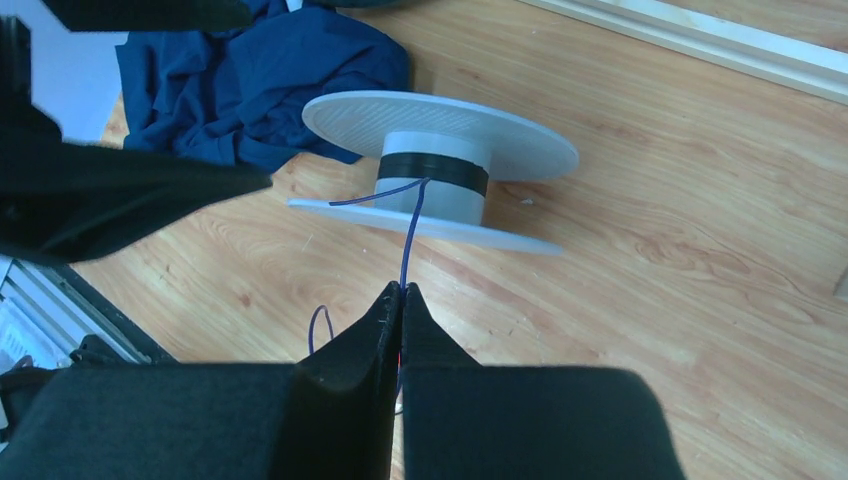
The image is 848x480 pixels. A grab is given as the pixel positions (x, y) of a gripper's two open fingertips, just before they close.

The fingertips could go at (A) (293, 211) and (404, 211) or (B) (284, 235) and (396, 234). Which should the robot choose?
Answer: A

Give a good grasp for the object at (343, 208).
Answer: [[342, 230], [349, 190]]

